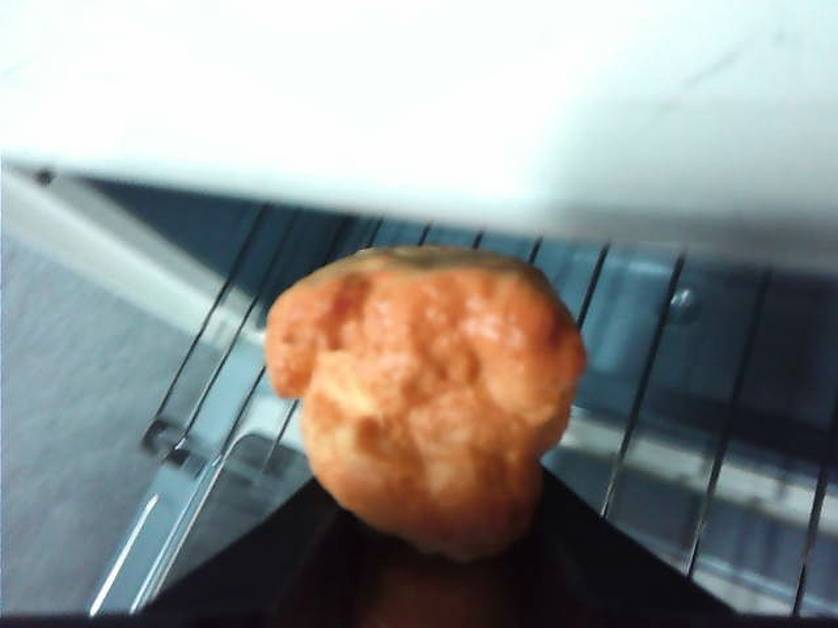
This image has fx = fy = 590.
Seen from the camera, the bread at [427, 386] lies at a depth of 7.9 centimeters.
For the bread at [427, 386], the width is 4.5 centimeters.
